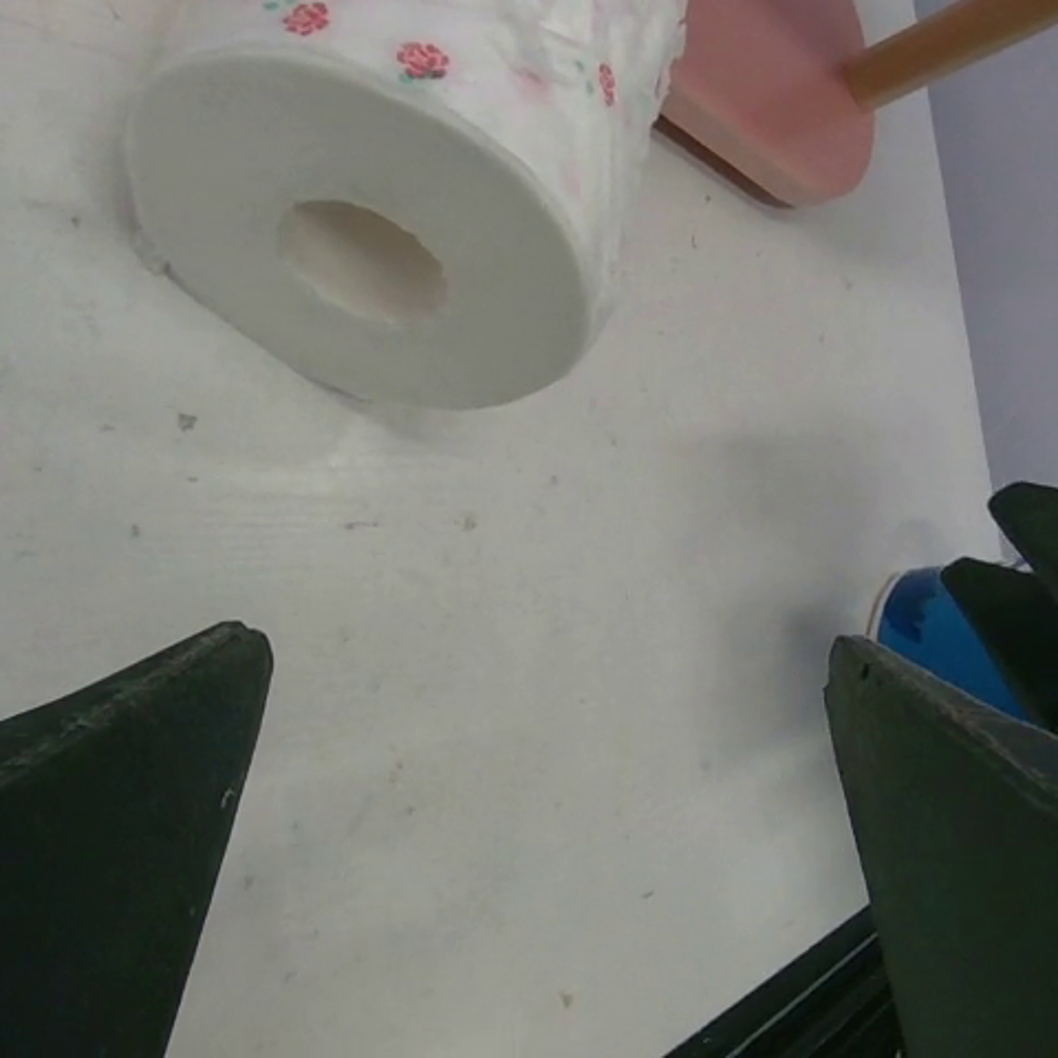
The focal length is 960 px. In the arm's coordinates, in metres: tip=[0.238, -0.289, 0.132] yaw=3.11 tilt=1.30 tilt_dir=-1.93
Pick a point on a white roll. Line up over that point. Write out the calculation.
White roll: pixel (389, 144)
Where the gripper would land: (181, 694)
Error right in the picture ~ -0.016 m (measured in the arm's xy plane; from this camera angle, the point appears right of the landing spot)
Error up in the picture ~ 0.097 m
Picture right, in the arm's axes = (cos(yaw), sin(yaw)) = (cos(3.11), sin(3.11)) = (-1.000, 0.032)
Picture up, in the arm's axes = (-sin(yaw), cos(yaw)) = (-0.032, -1.000)
Move = error right * picture right + error up * picture up = -0.016 * (-1.000, 0.032) + 0.097 * (-0.032, -1.000) = (0.013, -0.098) m
Target = tip + move = (0.238, -0.289) + (0.013, -0.098) = (0.251, -0.387) m
Length of the move = sqrt(0.013**2 + (-0.098)**2) = 0.099 m
Lined up before moving (within 0.02 m)? 0.099 >= 0.02, so no
